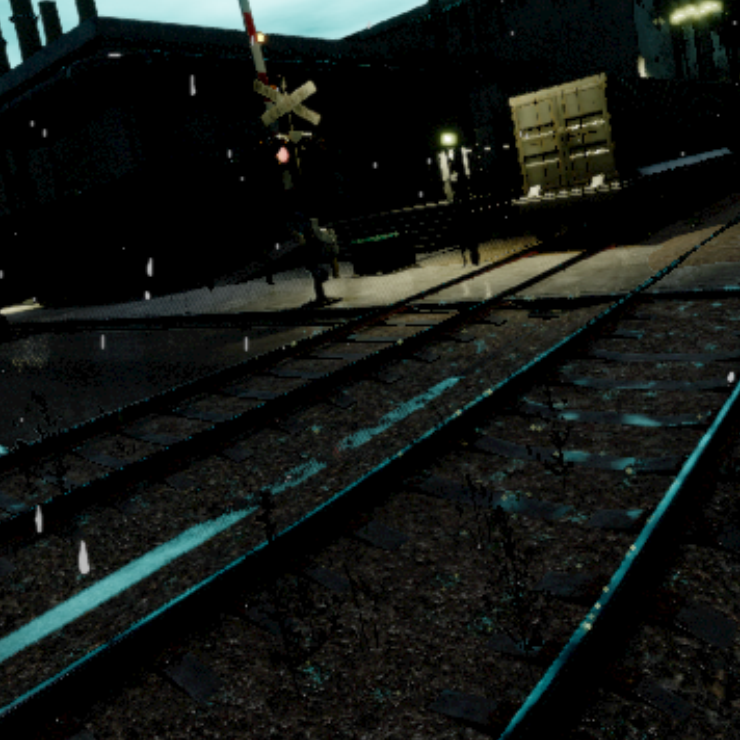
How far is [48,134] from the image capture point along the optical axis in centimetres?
2887

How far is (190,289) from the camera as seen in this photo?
25.8 m

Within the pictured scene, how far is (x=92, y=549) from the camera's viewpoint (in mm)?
5492

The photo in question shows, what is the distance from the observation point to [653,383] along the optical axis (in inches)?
268

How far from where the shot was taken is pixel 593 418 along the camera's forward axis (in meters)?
6.22

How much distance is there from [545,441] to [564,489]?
0.93 m

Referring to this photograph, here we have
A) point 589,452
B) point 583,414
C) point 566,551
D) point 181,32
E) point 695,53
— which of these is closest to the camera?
point 566,551

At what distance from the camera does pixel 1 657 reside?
4392mm

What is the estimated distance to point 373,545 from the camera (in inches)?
186

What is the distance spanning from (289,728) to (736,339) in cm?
660

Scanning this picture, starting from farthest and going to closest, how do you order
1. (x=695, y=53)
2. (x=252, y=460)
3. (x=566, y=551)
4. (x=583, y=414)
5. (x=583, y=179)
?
(x=695, y=53) → (x=583, y=179) → (x=252, y=460) → (x=583, y=414) → (x=566, y=551)

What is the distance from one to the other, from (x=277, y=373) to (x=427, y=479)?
4.89 metres

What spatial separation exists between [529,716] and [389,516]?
2.36m

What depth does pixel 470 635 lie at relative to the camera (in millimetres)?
3697

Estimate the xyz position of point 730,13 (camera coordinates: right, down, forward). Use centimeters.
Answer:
(3400, -3369, 5987)

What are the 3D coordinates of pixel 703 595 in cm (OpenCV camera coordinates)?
(170, 112, 366)

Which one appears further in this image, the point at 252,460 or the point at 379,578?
the point at 252,460

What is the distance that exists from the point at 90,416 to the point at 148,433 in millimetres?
2326

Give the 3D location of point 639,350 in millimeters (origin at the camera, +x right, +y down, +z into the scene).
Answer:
(3162, -278, 7990)

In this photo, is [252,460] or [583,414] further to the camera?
[252,460]

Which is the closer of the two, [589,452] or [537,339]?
[589,452]

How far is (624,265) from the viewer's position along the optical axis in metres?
13.1

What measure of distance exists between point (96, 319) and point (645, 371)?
18146 millimetres
